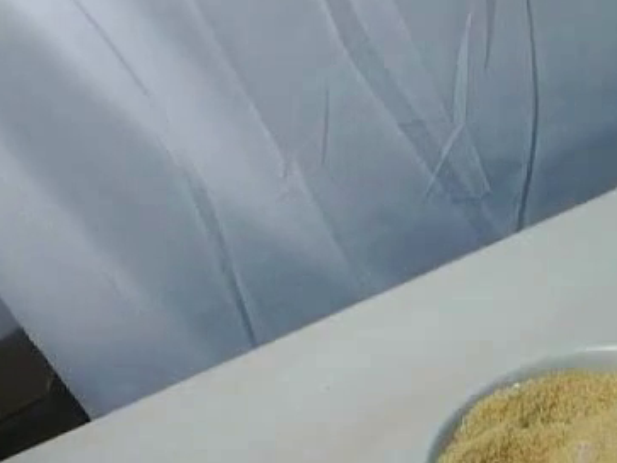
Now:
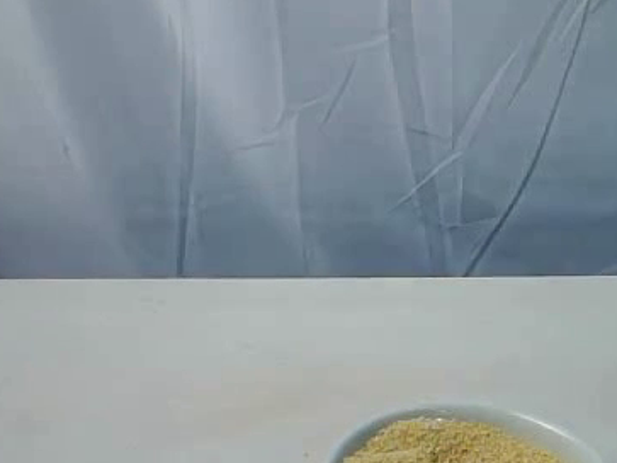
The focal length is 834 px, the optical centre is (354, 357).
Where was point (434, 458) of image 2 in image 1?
[524, 424]
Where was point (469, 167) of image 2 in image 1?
[476, 134]
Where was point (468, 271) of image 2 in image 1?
[517, 227]
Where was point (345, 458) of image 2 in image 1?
[439, 458]
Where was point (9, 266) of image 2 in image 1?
[108, 402]
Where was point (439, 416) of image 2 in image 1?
[514, 381]
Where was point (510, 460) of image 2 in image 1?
[600, 396]
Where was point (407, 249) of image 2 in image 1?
[450, 235]
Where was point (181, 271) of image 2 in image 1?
[253, 344]
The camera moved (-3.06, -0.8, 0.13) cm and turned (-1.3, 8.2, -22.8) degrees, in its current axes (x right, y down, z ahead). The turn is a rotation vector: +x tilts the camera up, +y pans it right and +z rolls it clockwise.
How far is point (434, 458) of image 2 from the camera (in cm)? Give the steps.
Match in image 1: (524, 424)
Lens distortion: small
Without the rotation = (524, 424) rotated by (1.3, -8.2, 22.8) degrees = (371, 441)
Parallax in x = 371 - 434 = -63 px
Pixels from centre = 371 - 354 = 17 px
Depth = (focal length * move right - pixels from centre * move ahead) / parallax = (834 * (-3.06) - 17 * 0.13) / (-63) = (-2552.04 - 2.21) / (-63) = -2554.25 / (-63) = 40.5 cm
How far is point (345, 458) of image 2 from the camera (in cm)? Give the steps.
Match in image 1: (439, 458)
Lens distortion: small
Without the rotation = (439, 458) rotated by (1.3, -8.2, 22.8) degrees = (280, 441)
Parallax in x = 280 - 345 = -65 px
Pixels from centre = 280 - 354 = -74 px
Depth = (focal length * move right - pixels from centre * move ahead) / parallax = (834 * (-3.06) - (-74) * 0.13) / (-65) = (-2552.04 - (-9.62)) / (-65) = -2542.42 / (-65) = 39.1 cm
